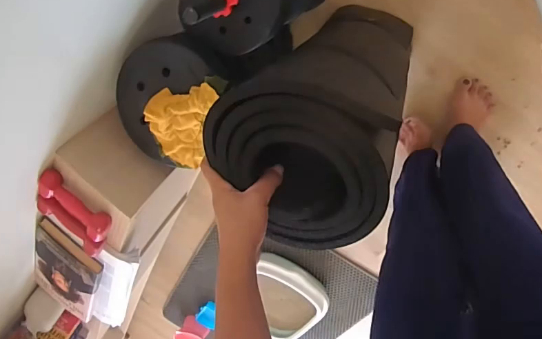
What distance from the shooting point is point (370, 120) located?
41.3 cm

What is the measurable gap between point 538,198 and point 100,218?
1043 mm

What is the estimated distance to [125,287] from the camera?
0.788 m

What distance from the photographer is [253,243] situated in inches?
17.18

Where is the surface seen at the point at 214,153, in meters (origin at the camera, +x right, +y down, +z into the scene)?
(-0.063, -0.017, 0.465)

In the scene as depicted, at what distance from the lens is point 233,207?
0.446m

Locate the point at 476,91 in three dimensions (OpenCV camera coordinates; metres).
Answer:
(0.473, -0.183, 0.893)

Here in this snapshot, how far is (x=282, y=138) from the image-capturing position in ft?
1.385

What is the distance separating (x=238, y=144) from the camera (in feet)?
1.451

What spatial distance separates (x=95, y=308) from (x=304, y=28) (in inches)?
31.18

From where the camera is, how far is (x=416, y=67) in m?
0.926

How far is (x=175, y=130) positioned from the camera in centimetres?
66.8

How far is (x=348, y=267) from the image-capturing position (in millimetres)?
1265

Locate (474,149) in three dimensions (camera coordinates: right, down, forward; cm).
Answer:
(42.7, -4.2, 82.1)
